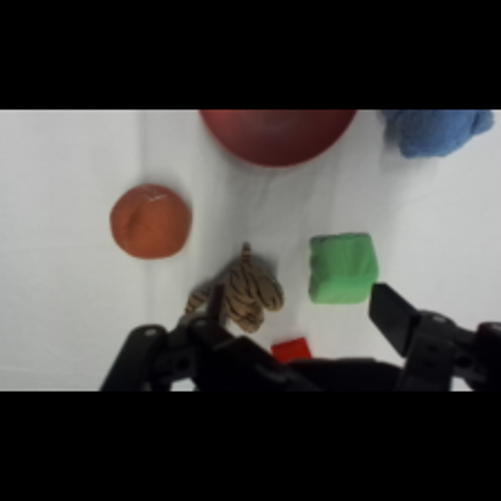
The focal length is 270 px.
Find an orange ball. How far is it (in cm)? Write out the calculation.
Position in the image: (150, 220)
Endpoints: (150, 184), (150, 258)
Span in pixels = 258 - 184 = 74 px
Physical span ≈ 8.7 cm
Distance = focal length · physical span / span in pixels = 270 · 8.7 / 74 = 31.7 cm
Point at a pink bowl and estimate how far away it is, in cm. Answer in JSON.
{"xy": [278, 135], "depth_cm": 33.7}
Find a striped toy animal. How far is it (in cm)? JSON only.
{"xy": [238, 296], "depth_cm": 34.8}
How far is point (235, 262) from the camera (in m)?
0.395
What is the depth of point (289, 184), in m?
0.363
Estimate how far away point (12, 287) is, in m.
0.402
